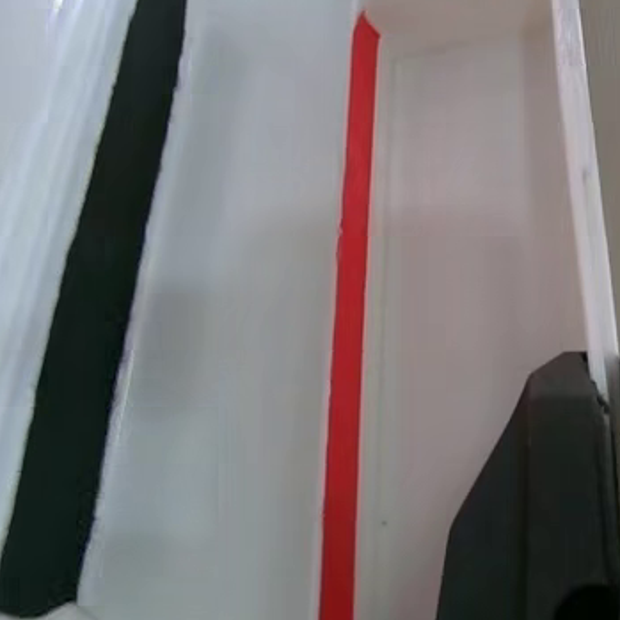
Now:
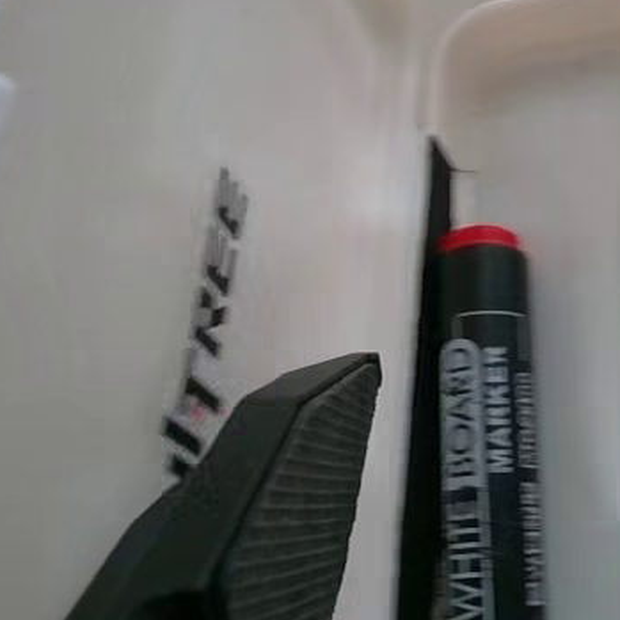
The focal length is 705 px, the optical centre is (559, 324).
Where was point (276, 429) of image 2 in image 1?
on the gripper
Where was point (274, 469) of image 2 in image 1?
on the gripper
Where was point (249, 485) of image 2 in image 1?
on the gripper
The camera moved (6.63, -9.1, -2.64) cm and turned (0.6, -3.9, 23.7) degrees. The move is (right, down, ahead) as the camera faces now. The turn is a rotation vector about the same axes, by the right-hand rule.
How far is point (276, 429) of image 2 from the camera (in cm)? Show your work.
In image 1: it moves with the camera, so can't triangulate
Depth ≈ 7.0 cm
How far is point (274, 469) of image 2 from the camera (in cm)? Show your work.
In image 1: it moves with the camera, so can't triangulate
Depth ≈ 6.5 cm
